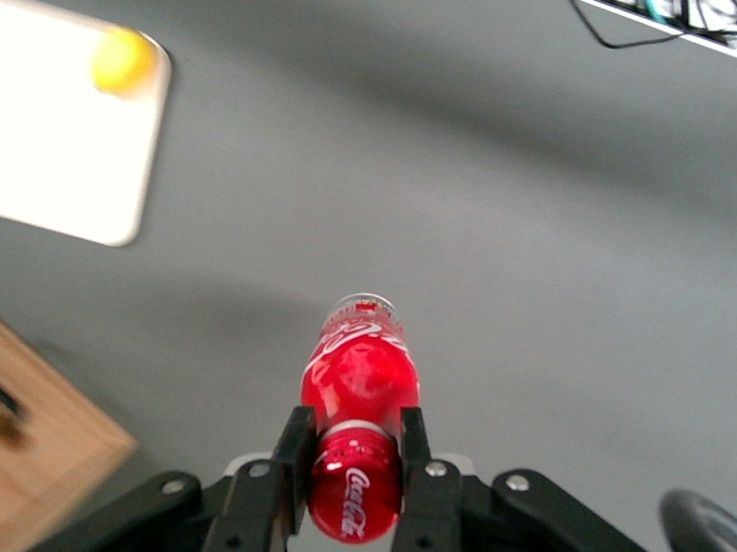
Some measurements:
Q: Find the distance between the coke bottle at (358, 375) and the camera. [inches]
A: 6.5 in
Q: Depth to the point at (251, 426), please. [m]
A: 0.633 m
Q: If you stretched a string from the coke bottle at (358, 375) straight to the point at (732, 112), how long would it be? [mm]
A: 657 mm
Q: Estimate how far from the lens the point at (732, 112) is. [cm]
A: 56.8 cm
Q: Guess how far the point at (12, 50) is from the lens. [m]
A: 0.592 m
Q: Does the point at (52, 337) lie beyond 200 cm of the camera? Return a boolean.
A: false
